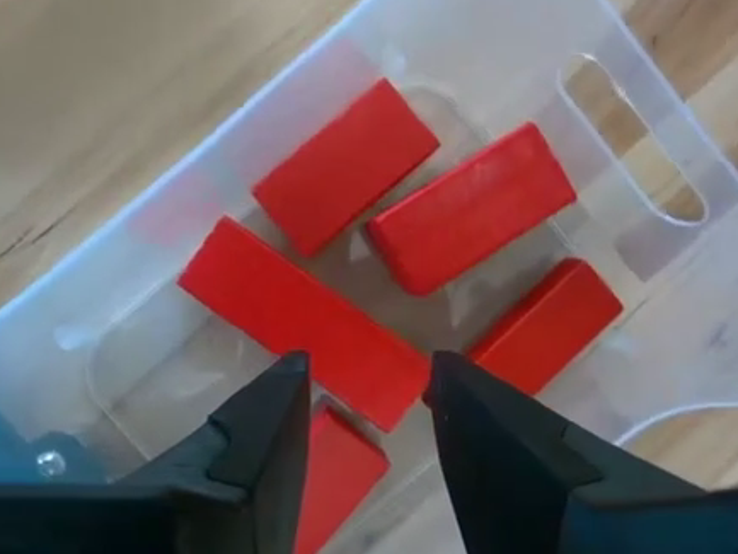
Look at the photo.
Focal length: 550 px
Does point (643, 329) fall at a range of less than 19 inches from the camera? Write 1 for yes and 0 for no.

1

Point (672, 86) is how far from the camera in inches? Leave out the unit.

8.5

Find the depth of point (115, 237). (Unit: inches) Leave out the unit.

7.5

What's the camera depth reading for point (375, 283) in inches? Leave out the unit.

8.0

